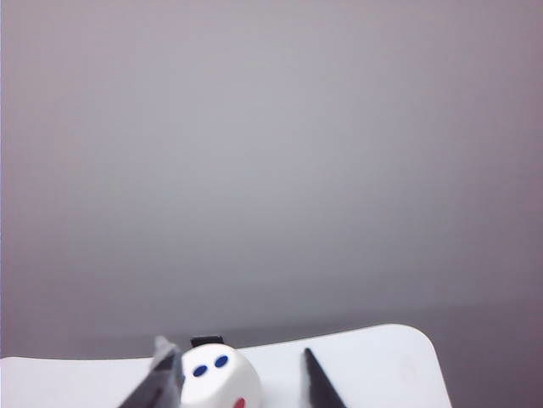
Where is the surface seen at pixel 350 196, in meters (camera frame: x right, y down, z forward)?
(0.155, -0.012, 0.800)

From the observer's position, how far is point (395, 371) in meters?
0.458

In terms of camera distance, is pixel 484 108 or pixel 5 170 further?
pixel 5 170

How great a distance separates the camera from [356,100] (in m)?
0.724

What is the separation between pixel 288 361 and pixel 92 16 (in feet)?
2.334

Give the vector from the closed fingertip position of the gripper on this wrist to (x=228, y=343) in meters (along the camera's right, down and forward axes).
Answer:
(-0.116, 0.332, 0.919)

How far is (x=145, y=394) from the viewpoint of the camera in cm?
7.9

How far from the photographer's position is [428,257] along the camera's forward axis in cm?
82.6

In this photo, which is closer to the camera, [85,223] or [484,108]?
[484,108]

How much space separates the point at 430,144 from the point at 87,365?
2.289 ft

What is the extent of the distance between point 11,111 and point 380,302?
92.3 centimetres

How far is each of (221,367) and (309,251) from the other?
18.86 inches

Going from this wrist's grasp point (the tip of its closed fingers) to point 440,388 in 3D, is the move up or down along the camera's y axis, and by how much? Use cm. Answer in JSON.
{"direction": "down", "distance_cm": 16.5}

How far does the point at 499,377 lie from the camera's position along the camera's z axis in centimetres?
92.2

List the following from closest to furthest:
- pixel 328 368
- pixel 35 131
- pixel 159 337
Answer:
pixel 328 368 → pixel 35 131 → pixel 159 337

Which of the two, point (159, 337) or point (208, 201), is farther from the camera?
point (159, 337)

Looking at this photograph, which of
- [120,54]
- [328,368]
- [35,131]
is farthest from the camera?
[35,131]

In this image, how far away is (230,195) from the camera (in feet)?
2.768

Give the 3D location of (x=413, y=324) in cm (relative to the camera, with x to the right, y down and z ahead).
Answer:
(31.9, 28.2, 90.0)

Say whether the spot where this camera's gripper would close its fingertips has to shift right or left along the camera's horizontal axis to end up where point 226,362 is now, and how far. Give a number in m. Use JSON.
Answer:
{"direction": "left", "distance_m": 0.044}

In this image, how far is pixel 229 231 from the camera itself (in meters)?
0.880

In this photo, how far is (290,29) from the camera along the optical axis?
2.283ft

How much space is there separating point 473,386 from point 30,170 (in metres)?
1.171

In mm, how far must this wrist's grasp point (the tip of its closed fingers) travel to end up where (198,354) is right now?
377

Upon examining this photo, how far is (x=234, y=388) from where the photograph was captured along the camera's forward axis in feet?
1.332

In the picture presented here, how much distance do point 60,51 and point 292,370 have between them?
741 mm

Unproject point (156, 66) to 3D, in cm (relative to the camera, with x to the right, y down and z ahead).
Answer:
(-23.5, -26.6, 76.0)
